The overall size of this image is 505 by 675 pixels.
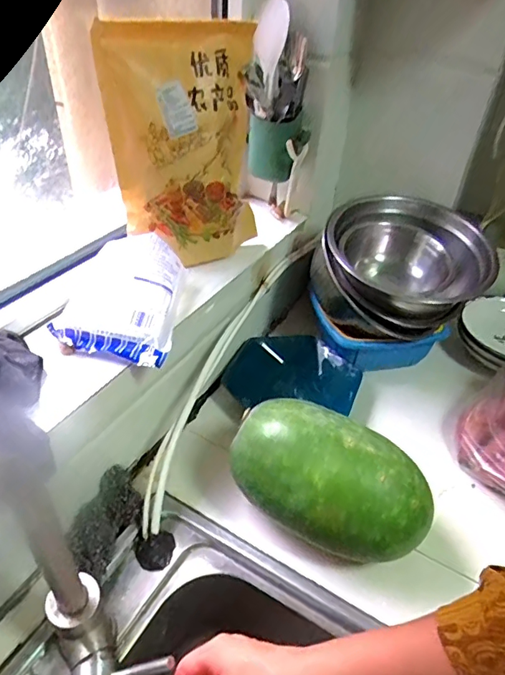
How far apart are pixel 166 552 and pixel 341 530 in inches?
8.10

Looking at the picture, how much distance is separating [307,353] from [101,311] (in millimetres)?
352

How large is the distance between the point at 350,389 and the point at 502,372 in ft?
0.75

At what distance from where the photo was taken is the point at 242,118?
0.68 metres

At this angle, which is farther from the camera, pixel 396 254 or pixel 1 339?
pixel 396 254

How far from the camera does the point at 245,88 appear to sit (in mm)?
650

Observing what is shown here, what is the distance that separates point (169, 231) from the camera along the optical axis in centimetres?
64.9

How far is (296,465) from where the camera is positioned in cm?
51.0

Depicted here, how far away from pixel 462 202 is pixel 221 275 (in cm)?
60.4

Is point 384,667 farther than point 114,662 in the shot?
No

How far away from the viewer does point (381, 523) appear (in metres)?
0.50

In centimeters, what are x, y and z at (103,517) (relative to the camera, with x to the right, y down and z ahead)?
(-17.2, 20.7, 55.9)

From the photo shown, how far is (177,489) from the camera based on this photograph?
0.63 m

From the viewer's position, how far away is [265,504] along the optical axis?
20.91 inches

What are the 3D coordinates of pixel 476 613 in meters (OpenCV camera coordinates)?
(0.152, 0.187, 0.326)

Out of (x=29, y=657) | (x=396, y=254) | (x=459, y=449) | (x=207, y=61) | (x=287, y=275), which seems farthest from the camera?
(x=287, y=275)

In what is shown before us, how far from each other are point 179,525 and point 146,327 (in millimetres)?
242

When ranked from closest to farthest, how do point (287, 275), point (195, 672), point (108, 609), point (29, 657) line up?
point (195, 672) → point (29, 657) → point (108, 609) → point (287, 275)

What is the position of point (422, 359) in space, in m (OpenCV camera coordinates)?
(0.284, 0.037, 0.812)

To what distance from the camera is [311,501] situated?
19.98 inches

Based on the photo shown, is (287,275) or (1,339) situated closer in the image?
(1,339)

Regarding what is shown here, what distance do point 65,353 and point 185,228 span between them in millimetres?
231

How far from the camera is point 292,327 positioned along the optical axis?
92.6 centimetres
